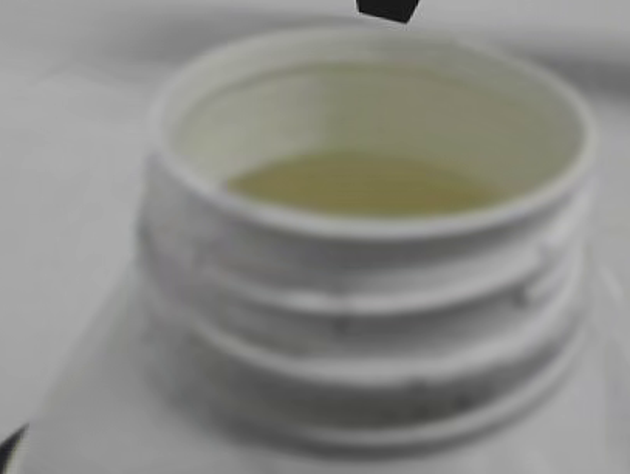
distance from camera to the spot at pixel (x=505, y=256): 247 mm
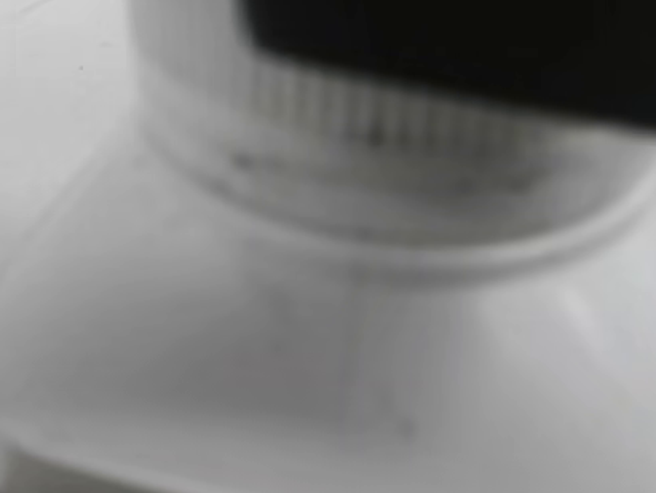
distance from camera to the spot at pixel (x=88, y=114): 265 mm
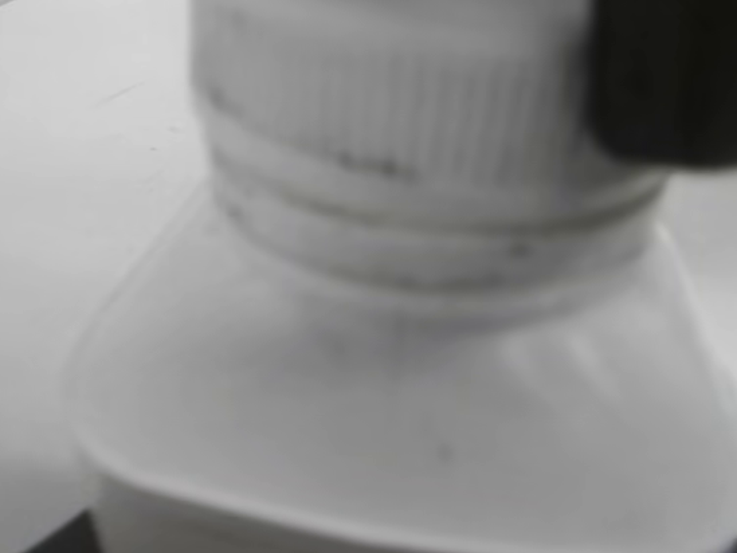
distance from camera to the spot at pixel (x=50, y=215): 247 mm
